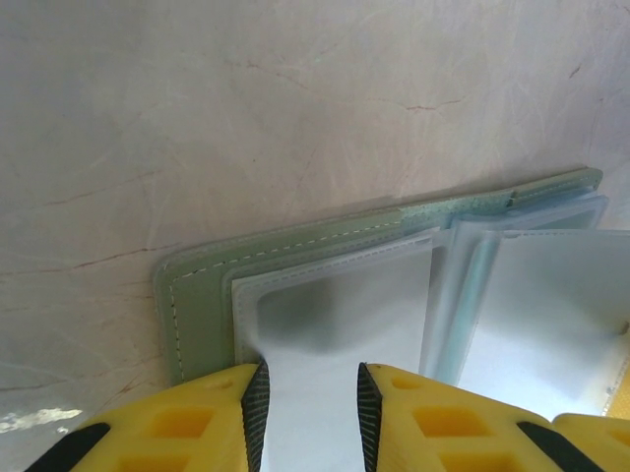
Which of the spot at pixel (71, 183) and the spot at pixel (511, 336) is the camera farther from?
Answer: spot at pixel (511, 336)
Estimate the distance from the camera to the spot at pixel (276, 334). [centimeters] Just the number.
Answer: 8.8
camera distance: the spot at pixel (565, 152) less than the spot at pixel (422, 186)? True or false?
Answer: False.
